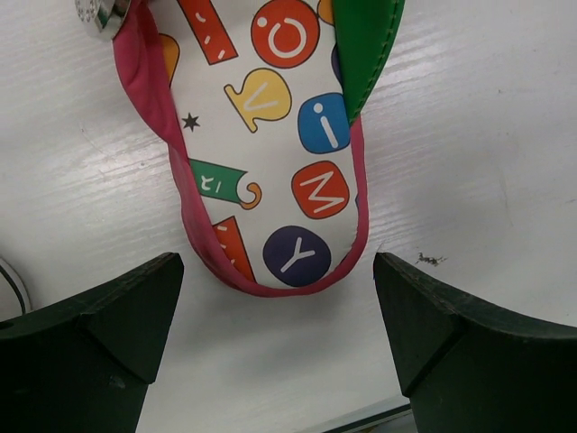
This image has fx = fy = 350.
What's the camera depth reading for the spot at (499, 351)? around 6.2 centimetres
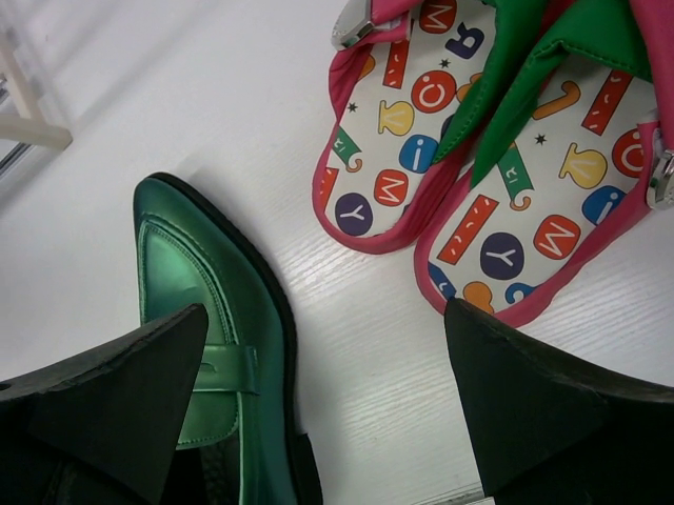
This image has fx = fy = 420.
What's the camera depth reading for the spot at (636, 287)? around 24.4 centimetres
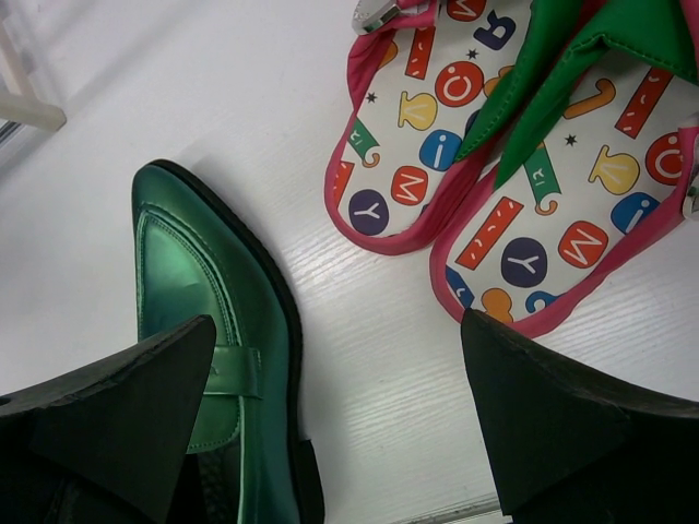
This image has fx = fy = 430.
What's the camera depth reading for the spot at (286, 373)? around 29.6 centimetres
